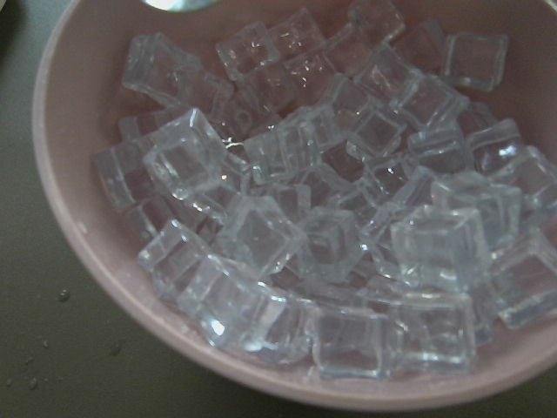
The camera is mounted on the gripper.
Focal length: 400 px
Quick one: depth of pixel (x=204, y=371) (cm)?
19.2
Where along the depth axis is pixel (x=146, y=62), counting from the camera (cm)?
17.5
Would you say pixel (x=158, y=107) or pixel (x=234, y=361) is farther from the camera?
pixel (x=158, y=107)
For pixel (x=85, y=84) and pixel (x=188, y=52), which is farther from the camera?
pixel (x=188, y=52)
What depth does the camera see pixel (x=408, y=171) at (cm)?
19.3
